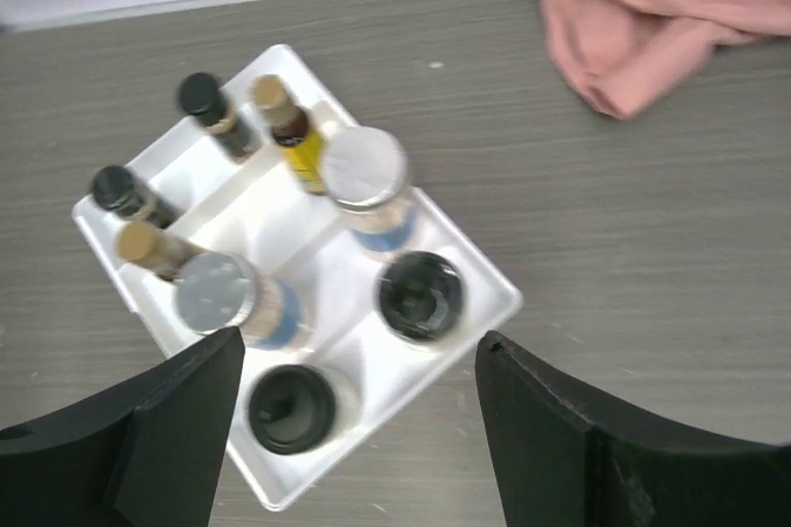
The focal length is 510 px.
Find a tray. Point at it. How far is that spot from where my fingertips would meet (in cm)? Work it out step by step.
Where the fingertips would meet: pixel (354, 340), depth ~ 14.9 cm
Tray: pixel (251, 216), depth ~ 50.6 cm
Ahead = object depth - fingertip depth = 50.6 - 14.9 = 35.7 cm
Right of the fingertips ~ -11.0 cm
Down from the fingertips ~ -8.0 cm
Distance = sqrt(ahead**2 + right**2 + down**2) = sqrt(35.7**2 + (-11.0)**2 + (-8.0)**2) = 38.2 cm
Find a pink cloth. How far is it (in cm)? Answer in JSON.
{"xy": [631, 38], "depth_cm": 45.7}
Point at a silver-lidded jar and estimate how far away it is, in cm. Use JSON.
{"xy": [227, 296], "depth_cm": 33.1}
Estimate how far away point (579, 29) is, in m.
0.47
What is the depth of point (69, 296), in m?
0.53
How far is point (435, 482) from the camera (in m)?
0.43
